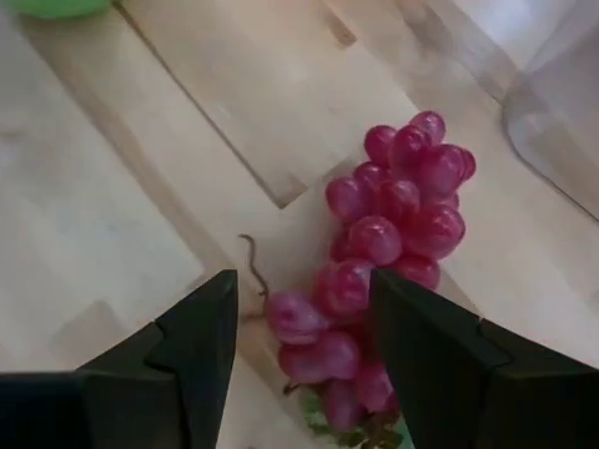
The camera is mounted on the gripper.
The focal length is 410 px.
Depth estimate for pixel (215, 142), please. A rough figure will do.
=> Roughly 0.19m from the viewpoint.
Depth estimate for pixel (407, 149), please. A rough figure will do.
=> Roughly 0.16m from the viewpoint.
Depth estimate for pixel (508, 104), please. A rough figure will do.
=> Roughly 0.21m from the viewpoint.
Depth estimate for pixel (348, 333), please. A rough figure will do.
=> Roughly 0.15m from the viewpoint.
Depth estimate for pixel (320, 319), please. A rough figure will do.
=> Roughly 0.15m from the viewpoint.
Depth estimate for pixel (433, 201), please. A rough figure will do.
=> Roughly 0.15m from the viewpoint.
